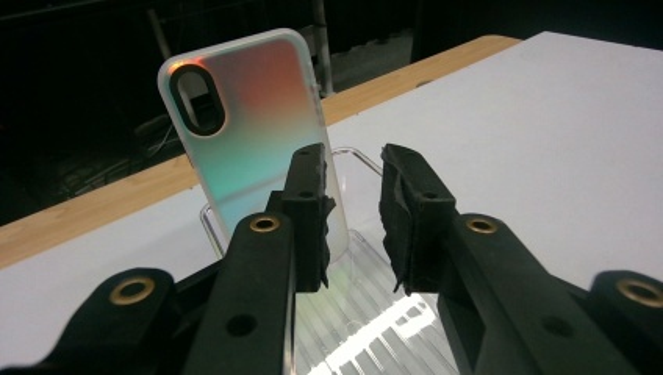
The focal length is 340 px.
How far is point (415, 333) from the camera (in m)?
0.193
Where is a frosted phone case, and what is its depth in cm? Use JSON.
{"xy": [254, 69], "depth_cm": 16.2}
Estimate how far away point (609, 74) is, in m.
0.421
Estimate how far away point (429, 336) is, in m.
0.190
